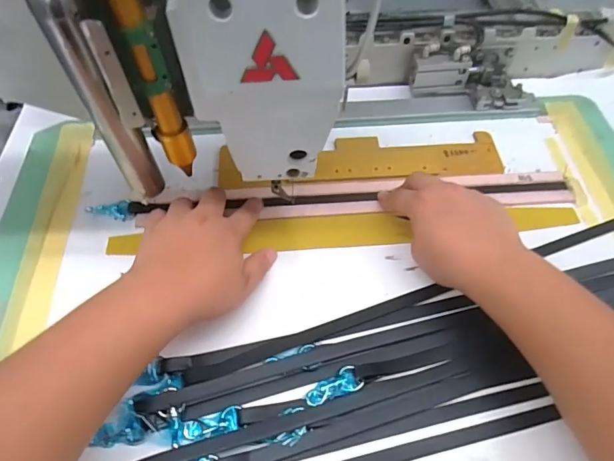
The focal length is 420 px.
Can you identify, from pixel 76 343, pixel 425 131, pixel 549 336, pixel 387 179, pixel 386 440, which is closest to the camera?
pixel 76 343

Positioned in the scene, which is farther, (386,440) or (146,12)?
(386,440)

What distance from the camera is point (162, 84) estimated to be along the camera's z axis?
311 millimetres

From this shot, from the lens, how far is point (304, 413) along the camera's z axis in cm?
33.9

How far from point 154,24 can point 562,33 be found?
49.3 cm

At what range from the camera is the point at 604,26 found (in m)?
0.512

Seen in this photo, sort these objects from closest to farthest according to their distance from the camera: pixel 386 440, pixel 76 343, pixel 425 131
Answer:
pixel 76 343
pixel 386 440
pixel 425 131

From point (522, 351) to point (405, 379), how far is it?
0.095 meters

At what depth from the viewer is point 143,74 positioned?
0.996 feet

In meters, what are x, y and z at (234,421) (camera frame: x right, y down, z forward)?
(-0.058, 0.151, 0.335)

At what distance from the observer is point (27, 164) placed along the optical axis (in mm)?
488

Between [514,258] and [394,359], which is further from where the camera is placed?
[394,359]

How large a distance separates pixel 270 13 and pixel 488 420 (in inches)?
13.35

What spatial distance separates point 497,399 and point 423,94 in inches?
14.80

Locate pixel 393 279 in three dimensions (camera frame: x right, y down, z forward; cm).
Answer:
(8.5, 4.8, 41.2)

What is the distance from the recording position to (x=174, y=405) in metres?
0.338

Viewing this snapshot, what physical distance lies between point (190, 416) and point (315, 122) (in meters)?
0.255

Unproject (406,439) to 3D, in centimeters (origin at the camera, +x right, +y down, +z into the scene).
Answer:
(8.0, 16.8, 33.9)

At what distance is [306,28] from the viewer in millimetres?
256

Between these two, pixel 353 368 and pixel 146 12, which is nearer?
pixel 146 12

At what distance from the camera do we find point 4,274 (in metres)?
0.415

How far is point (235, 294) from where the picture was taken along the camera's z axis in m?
0.360

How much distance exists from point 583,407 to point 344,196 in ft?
0.914
